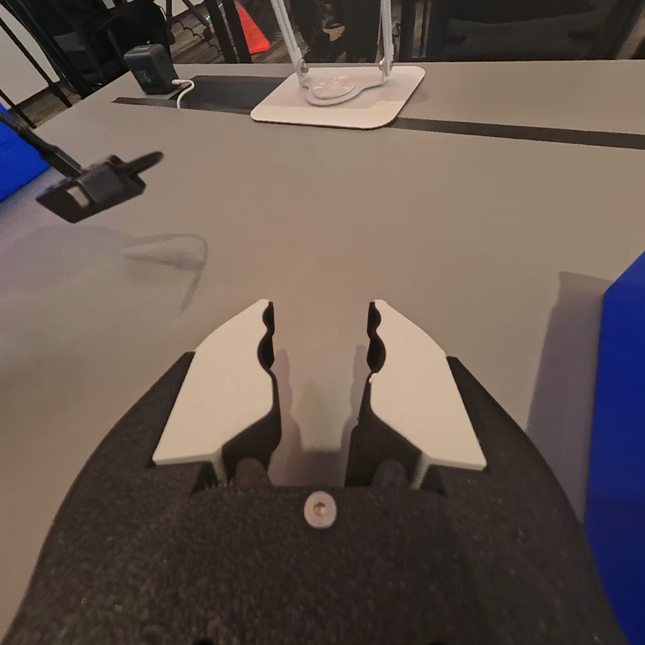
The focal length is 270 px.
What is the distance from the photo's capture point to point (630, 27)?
0.71 m

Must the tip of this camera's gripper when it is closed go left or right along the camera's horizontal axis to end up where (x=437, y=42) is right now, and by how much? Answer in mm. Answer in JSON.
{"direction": "right", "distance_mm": 366}

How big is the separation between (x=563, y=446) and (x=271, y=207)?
0.31 m

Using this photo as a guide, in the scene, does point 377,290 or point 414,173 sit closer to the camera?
point 377,290

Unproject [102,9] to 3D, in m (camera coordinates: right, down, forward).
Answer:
(-1.304, -1.854, 1.605)

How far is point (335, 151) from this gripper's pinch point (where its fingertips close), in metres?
0.27

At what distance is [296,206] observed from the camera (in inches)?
11.38

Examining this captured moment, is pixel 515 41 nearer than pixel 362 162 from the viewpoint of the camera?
No

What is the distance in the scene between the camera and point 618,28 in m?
0.69

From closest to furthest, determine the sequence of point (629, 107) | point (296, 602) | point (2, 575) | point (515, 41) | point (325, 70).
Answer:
point (296, 602) → point (2, 575) → point (629, 107) → point (325, 70) → point (515, 41)

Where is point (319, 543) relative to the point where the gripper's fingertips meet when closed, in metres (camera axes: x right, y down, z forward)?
(-0.001, 0.046, -0.099)

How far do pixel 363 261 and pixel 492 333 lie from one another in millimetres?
112

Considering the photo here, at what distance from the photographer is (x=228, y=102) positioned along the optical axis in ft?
1.51

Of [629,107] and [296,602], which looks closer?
[296,602]

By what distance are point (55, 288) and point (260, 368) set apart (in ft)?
1.12

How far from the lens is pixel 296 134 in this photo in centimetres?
36.5

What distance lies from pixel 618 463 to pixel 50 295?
0.46 metres

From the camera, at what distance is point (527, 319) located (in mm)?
184

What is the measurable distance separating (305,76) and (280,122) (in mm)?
121

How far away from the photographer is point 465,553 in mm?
44

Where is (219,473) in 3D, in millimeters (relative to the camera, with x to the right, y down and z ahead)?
(-24, 35, 63)

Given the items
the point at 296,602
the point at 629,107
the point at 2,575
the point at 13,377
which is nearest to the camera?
the point at 296,602

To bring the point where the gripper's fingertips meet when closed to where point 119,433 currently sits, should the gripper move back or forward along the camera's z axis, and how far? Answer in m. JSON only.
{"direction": "back", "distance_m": 0.078}

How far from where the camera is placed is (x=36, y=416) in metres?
0.21

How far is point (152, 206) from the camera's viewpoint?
33.9cm

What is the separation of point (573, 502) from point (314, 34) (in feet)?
9.47

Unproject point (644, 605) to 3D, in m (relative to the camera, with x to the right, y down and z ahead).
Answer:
(0.104, 0.091, 0.087)
